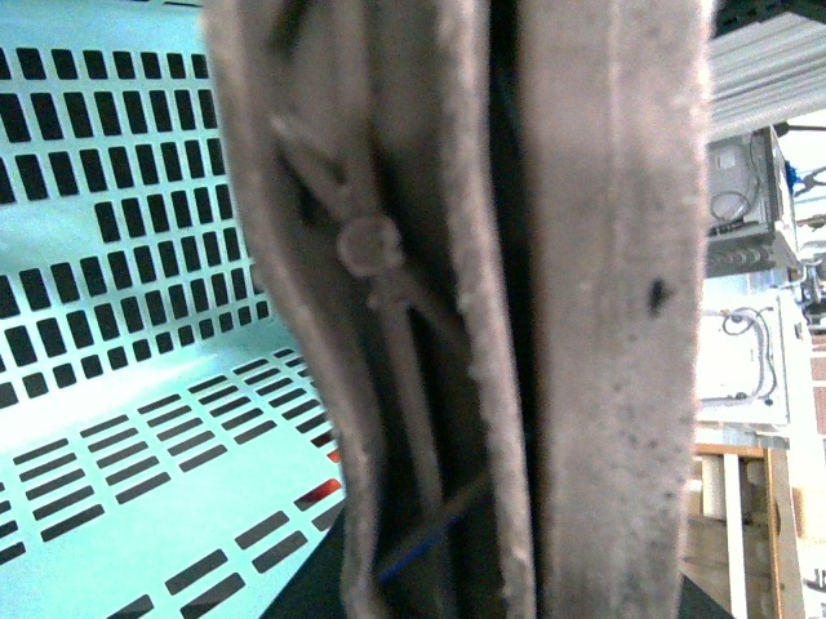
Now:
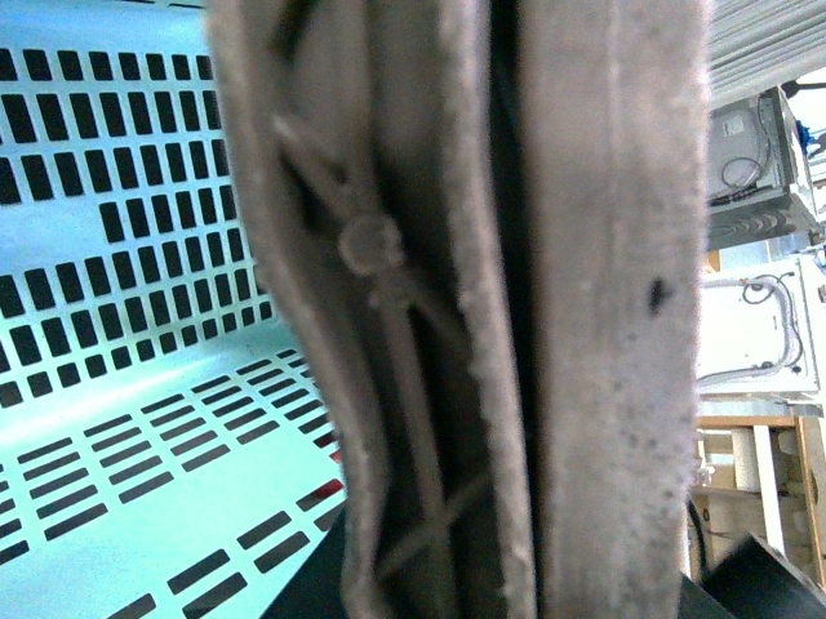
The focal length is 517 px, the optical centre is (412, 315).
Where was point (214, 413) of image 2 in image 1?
[211, 413]
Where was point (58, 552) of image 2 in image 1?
[55, 553]
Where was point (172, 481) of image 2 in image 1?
[169, 482]
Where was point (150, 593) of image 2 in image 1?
[147, 594]
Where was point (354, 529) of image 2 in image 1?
on the gripper
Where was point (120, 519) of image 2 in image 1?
[117, 520]
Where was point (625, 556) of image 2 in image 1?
on the gripper
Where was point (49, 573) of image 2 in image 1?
[47, 570]
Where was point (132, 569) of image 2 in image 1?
[132, 571]
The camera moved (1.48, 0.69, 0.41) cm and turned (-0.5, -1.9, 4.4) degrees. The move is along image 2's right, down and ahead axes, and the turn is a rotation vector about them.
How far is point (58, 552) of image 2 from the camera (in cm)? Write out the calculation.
Same point in image 1: (55, 553)
Lens distortion: small
With the camera's turn undone = (55, 553) rotated by (0.5, 1.9, -4.4) degrees = (100, 568)
Disparity in x = 100 − 58 = 42 px
Pixels from centre = 100 − 412 = -312 px
Depth = (focal length × move right − pixels from centre × move ahead) ÷ disparity = (517 × 1.48 − (-312) × 0.41) ÷ 42 = (765.16 − (-127.92)) ÷ 42 = 893.08 ÷ 42 = 21.3 cm
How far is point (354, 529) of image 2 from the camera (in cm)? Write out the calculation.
Same point in image 1: it moves with the camera, so can't triangulate
Depth by eye ≈ 6.3 cm
